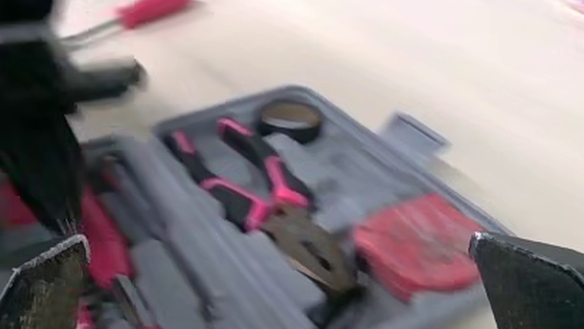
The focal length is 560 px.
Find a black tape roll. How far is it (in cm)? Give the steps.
Location: (297, 119)
Edges: (259, 113), (322, 127)
Apparent span = sqrt((322 - 259)**2 + (127 - 113)**2) = 65 px
Real span ~ 4.0 cm
Depth = focal length * real span / apparent span = 560 * 4.0 / 65 = 34.5 cm
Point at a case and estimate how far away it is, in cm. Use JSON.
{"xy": [214, 282], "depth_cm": 25.1}
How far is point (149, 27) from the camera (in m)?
0.504
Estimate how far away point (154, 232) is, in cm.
28.1
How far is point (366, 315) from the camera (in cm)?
23.7
